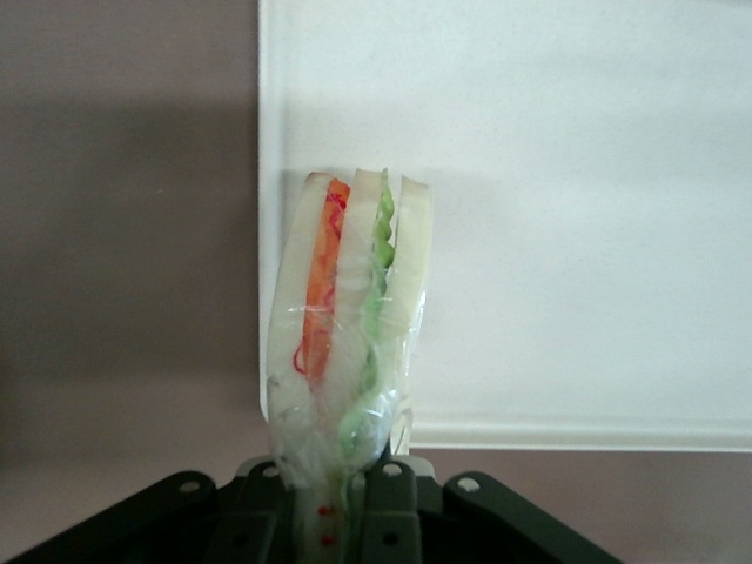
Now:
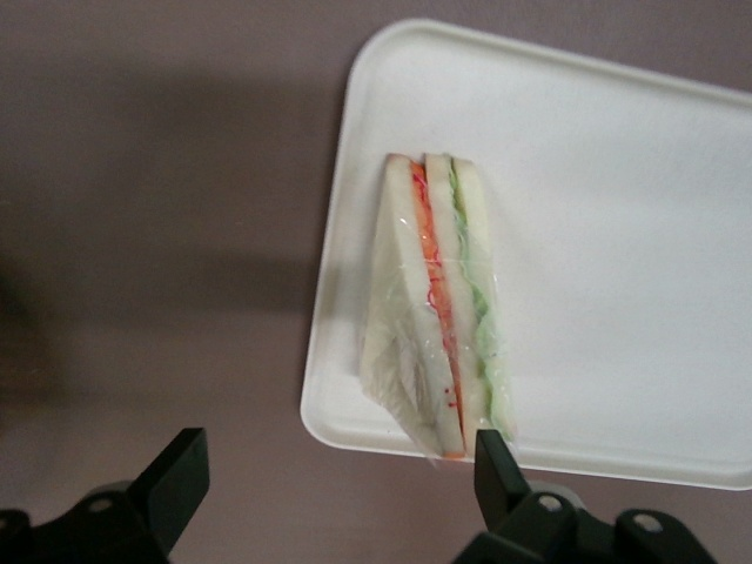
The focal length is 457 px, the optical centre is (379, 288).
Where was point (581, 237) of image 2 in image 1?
[558, 174]
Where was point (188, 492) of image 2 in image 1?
on the gripper
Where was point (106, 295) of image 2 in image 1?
[20, 292]
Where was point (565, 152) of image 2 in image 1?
[529, 71]
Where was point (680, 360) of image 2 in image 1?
[687, 308]
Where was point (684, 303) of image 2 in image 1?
[684, 242]
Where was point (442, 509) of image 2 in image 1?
hidden
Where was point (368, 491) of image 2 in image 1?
hidden
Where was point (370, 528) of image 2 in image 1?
hidden
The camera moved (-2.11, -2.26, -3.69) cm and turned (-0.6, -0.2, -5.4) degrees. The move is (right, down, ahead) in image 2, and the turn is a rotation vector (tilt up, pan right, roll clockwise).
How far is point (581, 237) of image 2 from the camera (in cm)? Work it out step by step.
In image 1: (558, 174)
Lens distortion: small
Without the rotation = (558, 174) rotated by (0.6, 0.2, 5.4) degrees = (570, 186)
Parallax in y = 186 - 237 = -51 px
Pixels from centre = 186 - 288 = -102 px
Depth = (focal length * move down - pixels from centre * move ahead) / parallax = (457 * (-2.26) - (-102) * (-3.69)) / (-51) = (-1032.82 - 376.38) / (-51) = -1409.2 / (-51) = 27.6 cm
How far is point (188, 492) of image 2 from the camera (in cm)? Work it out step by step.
In image 1: it moves with the camera, so can't triangulate
Depth ~ 13.3 cm
